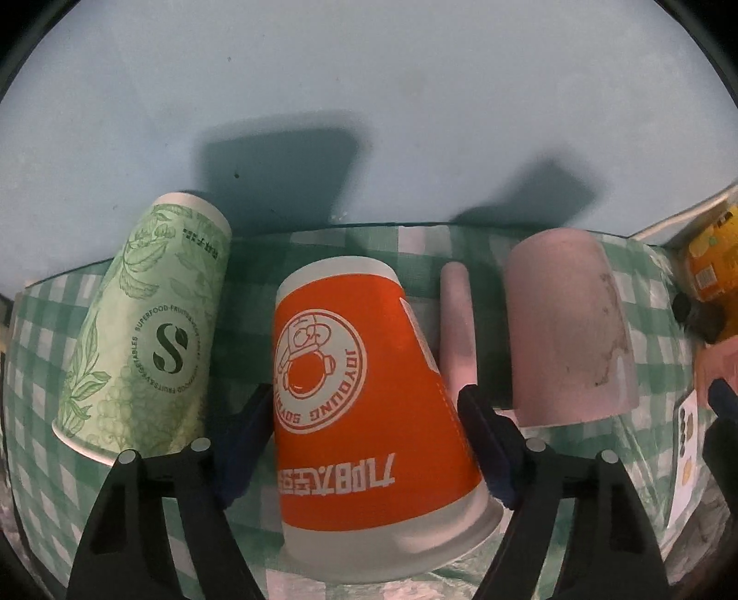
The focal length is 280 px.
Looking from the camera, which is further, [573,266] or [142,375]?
[573,266]

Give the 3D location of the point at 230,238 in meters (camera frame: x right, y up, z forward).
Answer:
(-0.080, 0.043, 0.150)

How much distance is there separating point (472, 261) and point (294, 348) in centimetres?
12.4

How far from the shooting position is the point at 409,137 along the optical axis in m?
0.13

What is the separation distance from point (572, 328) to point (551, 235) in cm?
4.8

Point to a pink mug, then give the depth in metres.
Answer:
(567, 328), 0.099 metres

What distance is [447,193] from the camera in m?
0.17

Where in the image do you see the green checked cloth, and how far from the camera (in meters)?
(323,249), 0.168 meters

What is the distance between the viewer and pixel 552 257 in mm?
111

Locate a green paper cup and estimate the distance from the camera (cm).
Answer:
(147, 323), 8.5 cm

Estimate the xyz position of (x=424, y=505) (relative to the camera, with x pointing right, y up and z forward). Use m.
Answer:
(0.015, -0.050, 0.060)

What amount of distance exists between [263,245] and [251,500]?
151 millimetres

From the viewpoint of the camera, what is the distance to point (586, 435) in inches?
5.28

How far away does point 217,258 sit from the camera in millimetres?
132

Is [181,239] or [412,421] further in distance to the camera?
[181,239]

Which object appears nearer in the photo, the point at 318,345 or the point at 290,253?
the point at 318,345

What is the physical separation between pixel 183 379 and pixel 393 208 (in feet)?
0.52

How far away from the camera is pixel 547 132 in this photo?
111mm

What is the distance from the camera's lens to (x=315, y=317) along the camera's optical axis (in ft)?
0.32

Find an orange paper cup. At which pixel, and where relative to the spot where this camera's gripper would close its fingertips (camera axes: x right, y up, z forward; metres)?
[369, 402], offset (0.001, 0.009, -0.052)

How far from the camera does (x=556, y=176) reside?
0.14 meters
